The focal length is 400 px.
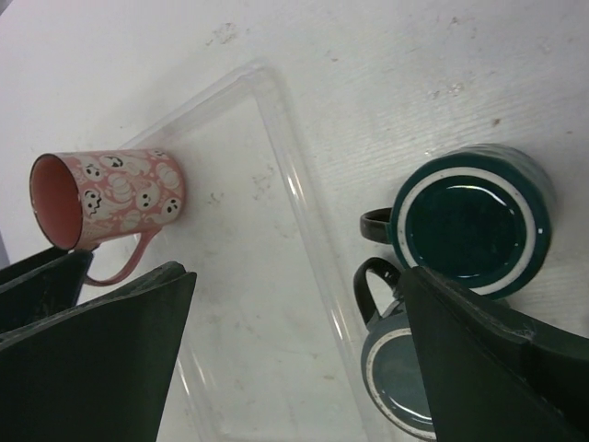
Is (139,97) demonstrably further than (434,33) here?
Yes

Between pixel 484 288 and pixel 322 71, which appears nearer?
pixel 484 288

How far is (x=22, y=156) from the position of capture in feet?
2.015

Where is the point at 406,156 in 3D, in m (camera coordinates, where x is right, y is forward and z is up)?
(0.085, 0.300, 0.049)

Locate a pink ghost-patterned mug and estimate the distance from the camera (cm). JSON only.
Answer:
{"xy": [115, 199], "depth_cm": 36.0}

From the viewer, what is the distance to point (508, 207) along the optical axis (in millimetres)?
193

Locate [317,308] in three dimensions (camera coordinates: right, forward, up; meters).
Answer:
(0.022, 0.368, -0.080)

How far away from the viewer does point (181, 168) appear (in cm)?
43.0

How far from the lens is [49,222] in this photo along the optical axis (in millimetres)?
377

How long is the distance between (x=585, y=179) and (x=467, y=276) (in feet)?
0.362

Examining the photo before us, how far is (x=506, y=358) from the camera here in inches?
2.93

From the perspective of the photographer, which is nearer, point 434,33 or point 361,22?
point 434,33

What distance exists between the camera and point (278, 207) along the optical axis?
1.222 feet

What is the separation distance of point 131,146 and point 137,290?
399 millimetres

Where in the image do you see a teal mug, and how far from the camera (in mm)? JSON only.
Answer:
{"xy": [473, 221], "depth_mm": 203}

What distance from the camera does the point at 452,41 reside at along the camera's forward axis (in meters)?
0.269

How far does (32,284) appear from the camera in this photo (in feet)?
0.989

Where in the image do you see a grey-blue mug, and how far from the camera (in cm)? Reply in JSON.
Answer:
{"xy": [400, 382], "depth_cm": 24.1}

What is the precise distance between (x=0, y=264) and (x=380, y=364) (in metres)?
0.759

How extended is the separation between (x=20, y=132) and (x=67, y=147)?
0.416 ft
